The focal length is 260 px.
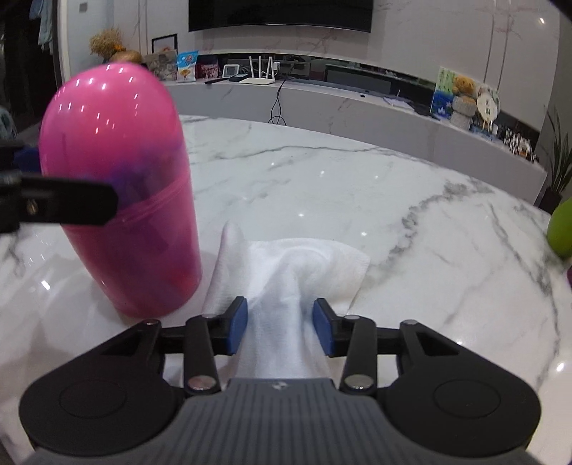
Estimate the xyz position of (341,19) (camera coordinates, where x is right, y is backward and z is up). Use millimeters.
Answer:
(330, -1054, 1211)

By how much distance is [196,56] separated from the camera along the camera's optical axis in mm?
1474

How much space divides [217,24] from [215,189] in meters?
1.710

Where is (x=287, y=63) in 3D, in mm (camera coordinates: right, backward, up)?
(38, -1401, 1108)

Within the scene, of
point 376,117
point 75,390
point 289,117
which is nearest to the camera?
point 75,390

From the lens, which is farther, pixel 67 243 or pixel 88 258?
pixel 67 243

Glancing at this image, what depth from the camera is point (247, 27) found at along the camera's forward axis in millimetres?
1309

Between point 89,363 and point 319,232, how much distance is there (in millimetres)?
211

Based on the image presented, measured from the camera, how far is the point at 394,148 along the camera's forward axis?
1.271 m

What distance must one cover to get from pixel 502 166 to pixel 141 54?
2746 millimetres

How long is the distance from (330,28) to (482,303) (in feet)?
5.374

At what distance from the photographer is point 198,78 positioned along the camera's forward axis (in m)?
1.582

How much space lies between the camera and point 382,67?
1.224 metres

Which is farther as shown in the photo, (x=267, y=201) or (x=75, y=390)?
(x=267, y=201)

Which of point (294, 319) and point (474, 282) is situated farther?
point (474, 282)

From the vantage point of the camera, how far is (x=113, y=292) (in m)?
0.140

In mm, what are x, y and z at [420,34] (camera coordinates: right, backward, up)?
(775, -996, 1148)

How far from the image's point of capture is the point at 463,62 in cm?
98.4

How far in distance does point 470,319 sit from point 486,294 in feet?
0.140

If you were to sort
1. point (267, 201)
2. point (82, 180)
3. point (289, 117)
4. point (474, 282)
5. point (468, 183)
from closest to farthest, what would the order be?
point (82, 180) → point (474, 282) → point (267, 201) → point (468, 183) → point (289, 117)

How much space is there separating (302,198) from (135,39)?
8.158 feet

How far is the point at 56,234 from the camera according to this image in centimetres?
22.2

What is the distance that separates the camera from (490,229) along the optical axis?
26.5 cm
